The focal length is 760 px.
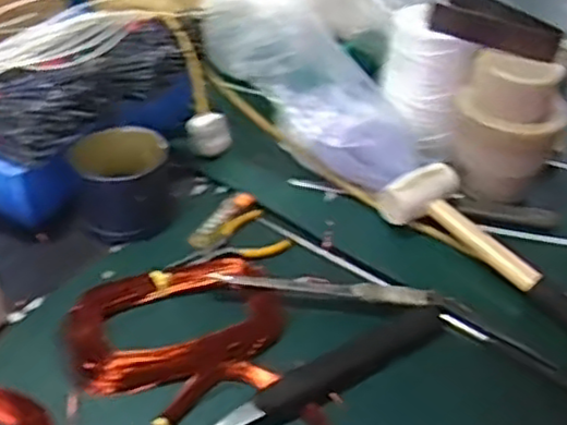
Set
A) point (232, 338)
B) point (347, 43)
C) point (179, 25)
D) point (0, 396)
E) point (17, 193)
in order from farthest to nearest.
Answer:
point (347, 43)
point (179, 25)
point (17, 193)
point (232, 338)
point (0, 396)

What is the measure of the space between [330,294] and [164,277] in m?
0.157

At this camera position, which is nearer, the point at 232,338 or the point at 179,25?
the point at 232,338

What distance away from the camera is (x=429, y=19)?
0.795 metres

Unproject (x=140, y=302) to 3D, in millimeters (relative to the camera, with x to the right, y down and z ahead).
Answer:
(-131, 82, 691)

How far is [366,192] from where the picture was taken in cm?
82.5

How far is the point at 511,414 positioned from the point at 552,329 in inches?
4.29

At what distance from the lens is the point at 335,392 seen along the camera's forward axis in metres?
0.633

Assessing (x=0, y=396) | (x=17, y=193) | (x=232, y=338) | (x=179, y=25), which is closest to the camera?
(x=0, y=396)

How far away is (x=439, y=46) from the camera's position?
80.2cm

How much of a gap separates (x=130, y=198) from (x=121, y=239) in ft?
0.172

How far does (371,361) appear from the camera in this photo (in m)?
0.664

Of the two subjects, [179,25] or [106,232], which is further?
[179,25]

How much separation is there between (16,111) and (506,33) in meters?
0.501

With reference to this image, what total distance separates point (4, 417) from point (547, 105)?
59.5 cm

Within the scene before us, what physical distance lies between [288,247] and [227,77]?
0.211m

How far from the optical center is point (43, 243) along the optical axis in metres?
0.766

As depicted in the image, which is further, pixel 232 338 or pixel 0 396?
pixel 232 338

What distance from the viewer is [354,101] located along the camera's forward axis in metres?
0.824

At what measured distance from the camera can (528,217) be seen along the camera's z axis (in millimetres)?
811

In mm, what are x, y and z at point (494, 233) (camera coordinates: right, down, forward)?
(219, 22, 789)

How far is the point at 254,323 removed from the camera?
2.243 ft

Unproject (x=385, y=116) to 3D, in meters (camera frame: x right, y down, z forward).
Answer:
(0.111, -0.105, 0.830)
